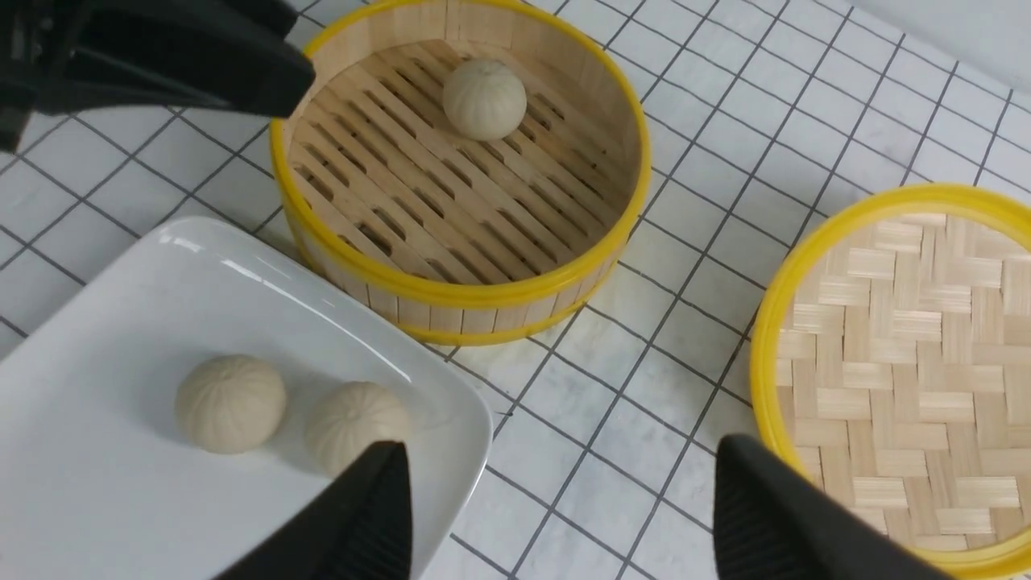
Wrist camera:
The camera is 15.8 inches above the table.
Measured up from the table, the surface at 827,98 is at 0.0 inches.
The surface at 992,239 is 2.6 inches above the table.
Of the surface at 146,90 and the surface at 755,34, the surface at 755,34 is lower.
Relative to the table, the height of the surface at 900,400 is 0.9 inches.
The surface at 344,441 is 1.6 inches above the table.
